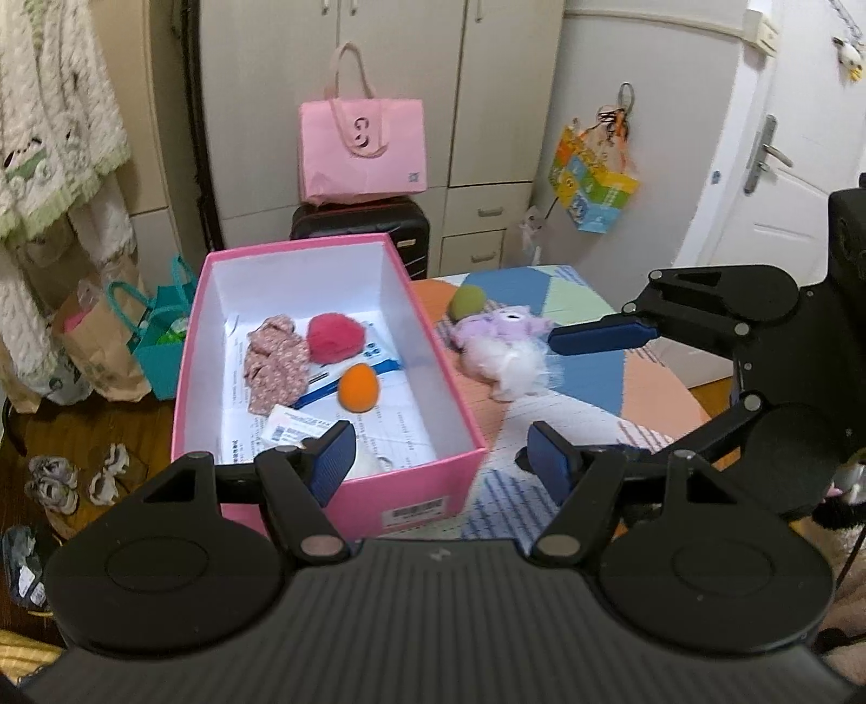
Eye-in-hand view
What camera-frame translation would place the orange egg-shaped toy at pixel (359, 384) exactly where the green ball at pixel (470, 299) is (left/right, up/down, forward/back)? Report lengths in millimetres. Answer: 112 right; 89 up; 134 forward
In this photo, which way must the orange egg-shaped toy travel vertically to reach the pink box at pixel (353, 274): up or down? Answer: up
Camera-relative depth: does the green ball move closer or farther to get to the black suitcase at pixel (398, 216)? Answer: farther
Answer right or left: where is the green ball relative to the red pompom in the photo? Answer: right
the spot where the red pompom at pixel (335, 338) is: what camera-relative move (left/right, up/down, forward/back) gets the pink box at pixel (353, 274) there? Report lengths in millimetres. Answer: 2 left; 72 down; 70 back
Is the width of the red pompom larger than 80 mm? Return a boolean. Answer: false
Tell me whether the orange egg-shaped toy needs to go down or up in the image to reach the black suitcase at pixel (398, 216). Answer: up
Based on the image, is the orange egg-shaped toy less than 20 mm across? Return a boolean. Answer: false
